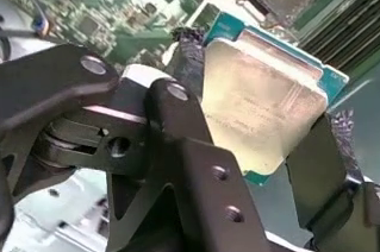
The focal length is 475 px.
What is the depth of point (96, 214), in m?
0.337
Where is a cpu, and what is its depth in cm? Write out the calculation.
Pixel: (263, 106)
Endpoints: (204, 52), (305, 134)
Size in pixels = sqrt((305 - 204)^2 + (134 - 52)^2) = 130 px
Real size: about 4.2 cm
Depth = focal length * real size / size in pixels = 475 * 4.2 / 130 = 15.3 cm
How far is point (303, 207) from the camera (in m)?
0.141
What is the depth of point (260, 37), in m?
0.139
